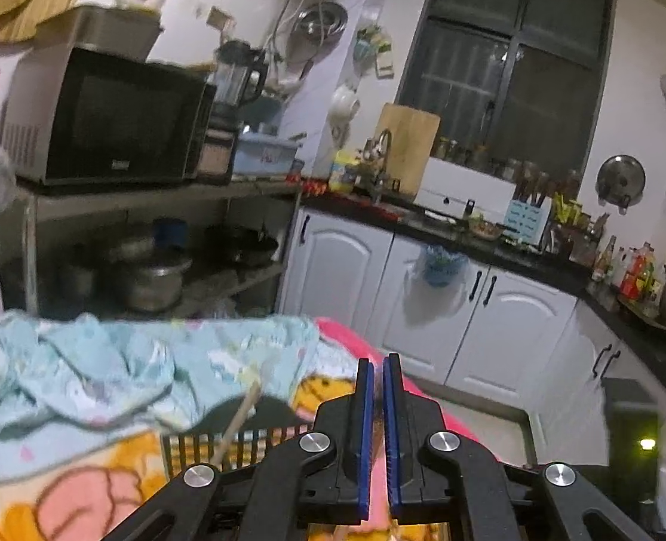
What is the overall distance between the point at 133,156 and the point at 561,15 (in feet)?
7.877

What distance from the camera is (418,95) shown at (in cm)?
198.6

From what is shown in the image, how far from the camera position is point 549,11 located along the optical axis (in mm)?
1563

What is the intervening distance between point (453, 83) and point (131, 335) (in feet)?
7.002

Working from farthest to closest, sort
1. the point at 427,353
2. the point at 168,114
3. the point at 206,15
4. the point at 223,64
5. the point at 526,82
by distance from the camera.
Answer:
the point at 526,82 → the point at 427,353 → the point at 206,15 → the point at 223,64 → the point at 168,114

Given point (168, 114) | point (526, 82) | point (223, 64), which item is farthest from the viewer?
point (526, 82)

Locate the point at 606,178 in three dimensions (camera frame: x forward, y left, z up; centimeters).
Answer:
(153.3, -144.6, 51.9)

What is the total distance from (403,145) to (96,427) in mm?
1881

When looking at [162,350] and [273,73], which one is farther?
[273,73]

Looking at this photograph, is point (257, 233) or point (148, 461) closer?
point (148, 461)

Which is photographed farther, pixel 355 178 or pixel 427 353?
pixel 355 178

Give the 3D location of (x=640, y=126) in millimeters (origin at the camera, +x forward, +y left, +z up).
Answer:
(1401, -1673, 837)

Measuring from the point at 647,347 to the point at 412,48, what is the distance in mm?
1906

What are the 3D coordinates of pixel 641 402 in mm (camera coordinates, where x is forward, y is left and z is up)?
(131, -156, -67)

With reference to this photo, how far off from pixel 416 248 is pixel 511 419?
937mm

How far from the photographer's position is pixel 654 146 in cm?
137.7

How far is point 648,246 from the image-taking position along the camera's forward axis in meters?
1.269

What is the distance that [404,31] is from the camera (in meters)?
1.776

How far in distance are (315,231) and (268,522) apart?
155.3 centimetres

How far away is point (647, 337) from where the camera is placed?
75.4cm

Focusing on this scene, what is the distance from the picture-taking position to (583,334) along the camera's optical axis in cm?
113.3

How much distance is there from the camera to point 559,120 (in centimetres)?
168.0

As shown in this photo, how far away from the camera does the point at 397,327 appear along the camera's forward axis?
5.127 ft
